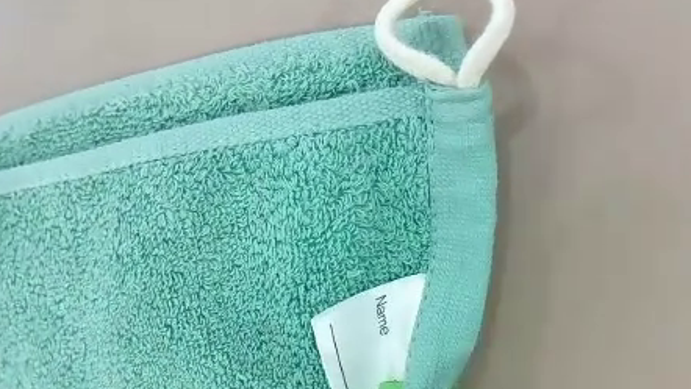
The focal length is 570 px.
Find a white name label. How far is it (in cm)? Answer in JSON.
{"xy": [368, 342], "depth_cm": 13.8}
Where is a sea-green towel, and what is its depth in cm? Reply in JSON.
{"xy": [141, 266], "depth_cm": 14.2}
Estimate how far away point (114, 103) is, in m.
0.144
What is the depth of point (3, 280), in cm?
14.6
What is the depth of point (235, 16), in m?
0.142
